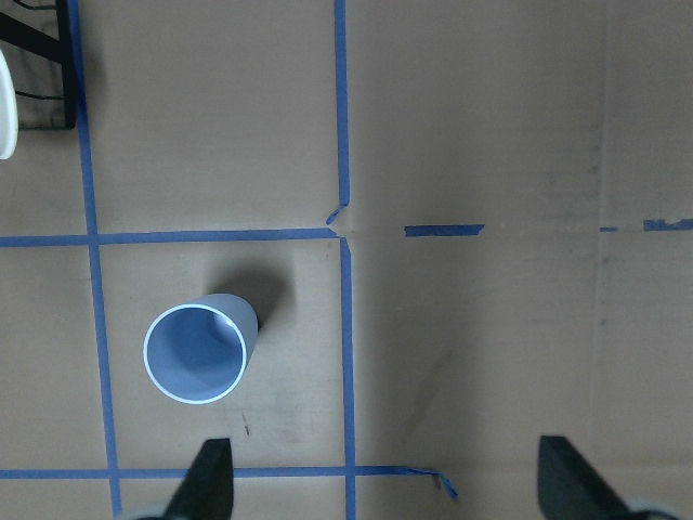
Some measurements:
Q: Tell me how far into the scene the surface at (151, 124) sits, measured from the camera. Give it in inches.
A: 18.2 in
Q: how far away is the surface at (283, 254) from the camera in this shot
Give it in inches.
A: 18.8 in
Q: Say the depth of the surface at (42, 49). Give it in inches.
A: 16.5 in
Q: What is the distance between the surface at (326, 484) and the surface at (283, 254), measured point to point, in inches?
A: 9.4 in
